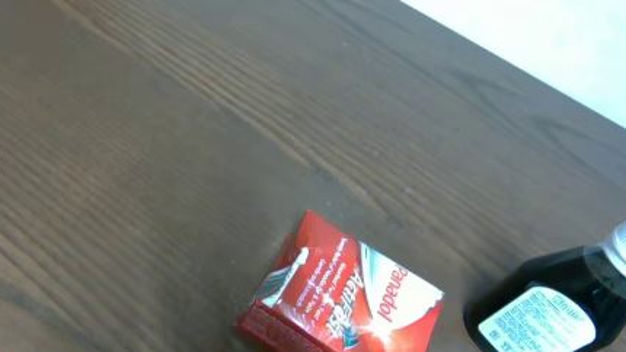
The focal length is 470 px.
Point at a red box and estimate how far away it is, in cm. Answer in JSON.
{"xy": [342, 312], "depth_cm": 21.9}
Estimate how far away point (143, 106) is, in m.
0.315
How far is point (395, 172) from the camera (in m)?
0.351
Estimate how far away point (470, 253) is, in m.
0.319
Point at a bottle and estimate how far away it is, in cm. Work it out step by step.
Pixel: (556, 312)
Opposite edges: (568, 250), (610, 342)
Span in pixels = √((610 - 568)² + (342 - 250)²) = 101 px
Physical span ≈ 4.9 cm
Distance = focal length · physical span / span in pixels = 470 · 4.9 / 101 = 22.8 cm
